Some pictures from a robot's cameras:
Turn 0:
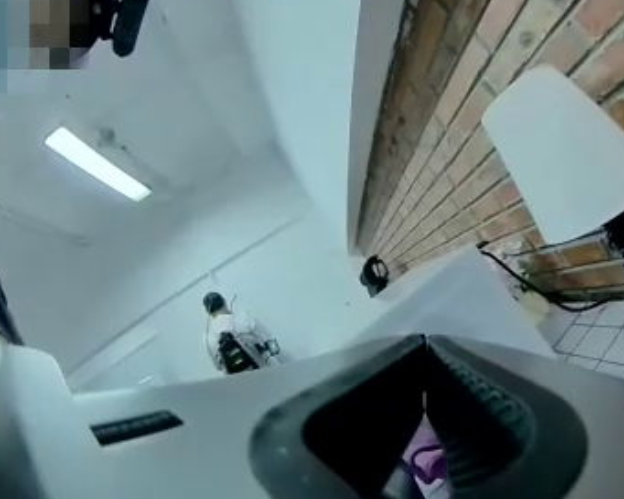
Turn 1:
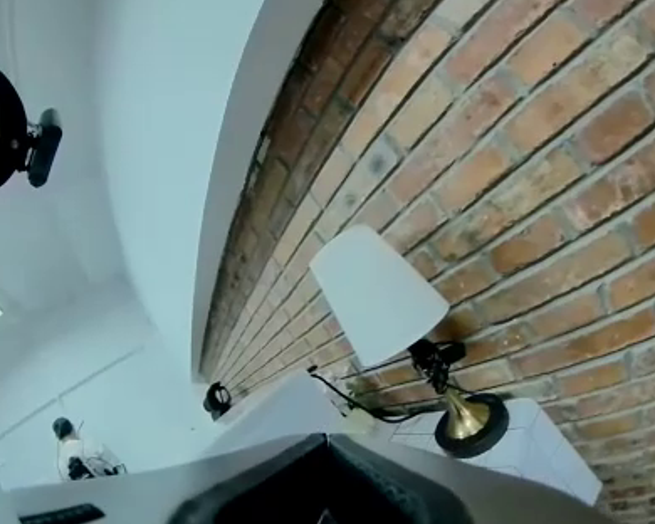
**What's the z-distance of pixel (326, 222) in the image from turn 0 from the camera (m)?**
approximately 3.17 meters

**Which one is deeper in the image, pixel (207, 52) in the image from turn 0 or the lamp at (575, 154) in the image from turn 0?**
pixel (207, 52) in the image from turn 0

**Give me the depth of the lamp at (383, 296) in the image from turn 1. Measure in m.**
approximately 0.32 meters

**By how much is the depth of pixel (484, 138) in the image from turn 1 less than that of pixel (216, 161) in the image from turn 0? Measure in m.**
3.03 meters

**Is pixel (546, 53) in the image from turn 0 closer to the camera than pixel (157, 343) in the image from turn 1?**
yes

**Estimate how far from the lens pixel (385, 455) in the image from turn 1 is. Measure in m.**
approximately 0.07 meters

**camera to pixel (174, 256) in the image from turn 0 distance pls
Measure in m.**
approximately 3.76 meters

